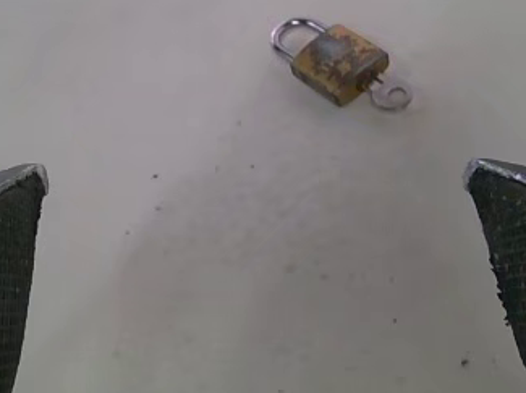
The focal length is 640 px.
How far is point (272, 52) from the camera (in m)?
0.231
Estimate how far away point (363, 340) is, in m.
0.154
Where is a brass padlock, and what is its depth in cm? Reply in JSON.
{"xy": [339, 63], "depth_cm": 20.6}
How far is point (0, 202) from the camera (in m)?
0.081
